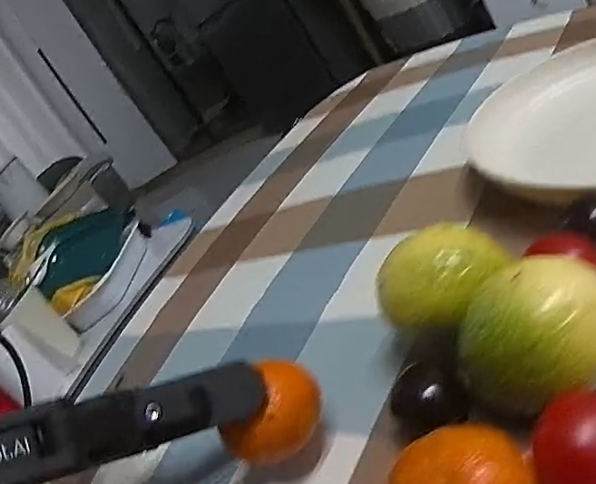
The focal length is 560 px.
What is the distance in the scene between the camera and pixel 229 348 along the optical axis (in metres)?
0.339

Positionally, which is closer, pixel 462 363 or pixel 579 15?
pixel 462 363

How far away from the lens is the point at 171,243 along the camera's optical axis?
39.42 inches

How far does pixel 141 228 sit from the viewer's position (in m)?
1.079

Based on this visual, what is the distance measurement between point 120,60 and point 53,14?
0.638 m

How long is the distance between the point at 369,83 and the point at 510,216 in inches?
16.17

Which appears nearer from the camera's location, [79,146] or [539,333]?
[539,333]

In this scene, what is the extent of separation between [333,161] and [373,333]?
10.06 inches

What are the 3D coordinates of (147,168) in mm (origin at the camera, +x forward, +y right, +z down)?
(3757, -1058, -529)

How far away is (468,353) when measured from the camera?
16.6 centimetres

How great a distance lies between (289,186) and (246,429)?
1.099 ft

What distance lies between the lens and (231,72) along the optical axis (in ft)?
9.260

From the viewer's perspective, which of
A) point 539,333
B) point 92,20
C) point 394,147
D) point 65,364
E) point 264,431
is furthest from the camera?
point 92,20

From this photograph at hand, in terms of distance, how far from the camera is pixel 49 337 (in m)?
0.794

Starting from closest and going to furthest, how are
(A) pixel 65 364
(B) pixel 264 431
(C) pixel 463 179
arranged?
(B) pixel 264 431 < (C) pixel 463 179 < (A) pixel 65 364

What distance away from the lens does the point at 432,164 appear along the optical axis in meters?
0.375

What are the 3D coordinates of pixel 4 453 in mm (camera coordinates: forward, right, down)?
(135, -88, 53)

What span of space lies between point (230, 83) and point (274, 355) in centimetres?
294.2

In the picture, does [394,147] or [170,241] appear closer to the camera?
[394,147]

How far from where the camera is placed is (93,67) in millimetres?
3377

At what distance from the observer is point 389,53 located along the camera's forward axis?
8.027 ft

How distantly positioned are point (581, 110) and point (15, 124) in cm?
394.3

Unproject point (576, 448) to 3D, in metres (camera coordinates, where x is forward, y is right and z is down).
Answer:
(0.129, 0.074, 0.055)
